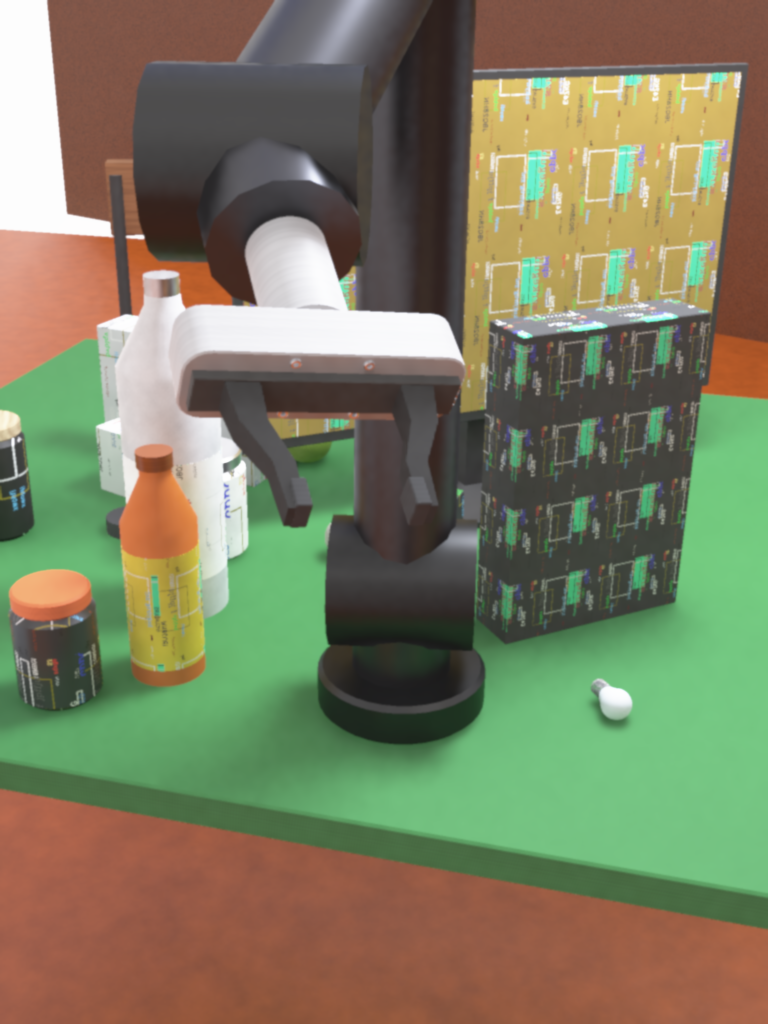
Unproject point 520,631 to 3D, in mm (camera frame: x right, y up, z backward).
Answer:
(122, -107, -1095)

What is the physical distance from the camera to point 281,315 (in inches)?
21.60

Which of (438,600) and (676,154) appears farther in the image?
(676,154)

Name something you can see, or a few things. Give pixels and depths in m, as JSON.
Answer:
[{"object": "bottle", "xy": [162, 574], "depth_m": 0.982}, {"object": "box", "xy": [587, 463], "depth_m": 1.056}]

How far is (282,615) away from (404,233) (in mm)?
430

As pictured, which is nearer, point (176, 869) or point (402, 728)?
point (402, 728)

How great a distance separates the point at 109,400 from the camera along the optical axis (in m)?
1.461

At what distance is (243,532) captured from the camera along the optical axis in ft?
4.067

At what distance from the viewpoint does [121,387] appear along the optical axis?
3.439 ft

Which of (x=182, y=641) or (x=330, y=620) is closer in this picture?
(x=330, y=620)

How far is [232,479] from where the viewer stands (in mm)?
1202

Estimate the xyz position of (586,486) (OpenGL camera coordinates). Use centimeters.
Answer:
(17.6, 2.2, -106.5)

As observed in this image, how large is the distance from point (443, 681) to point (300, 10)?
0.516 metres

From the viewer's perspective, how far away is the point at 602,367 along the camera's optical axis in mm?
1024

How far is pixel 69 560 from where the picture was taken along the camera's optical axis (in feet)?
4.057

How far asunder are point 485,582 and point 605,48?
383.2 centimetres

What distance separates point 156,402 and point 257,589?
0.234 meters

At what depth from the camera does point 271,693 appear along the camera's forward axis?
1017 mm
